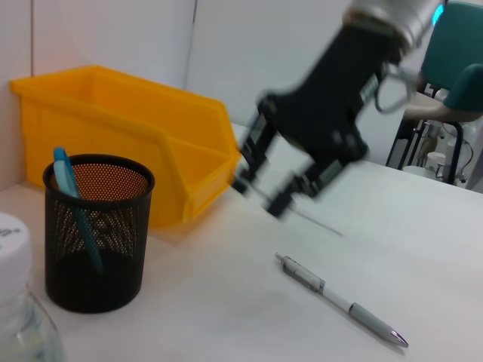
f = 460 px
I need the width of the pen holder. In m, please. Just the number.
0.076

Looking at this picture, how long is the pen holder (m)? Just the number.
0.127

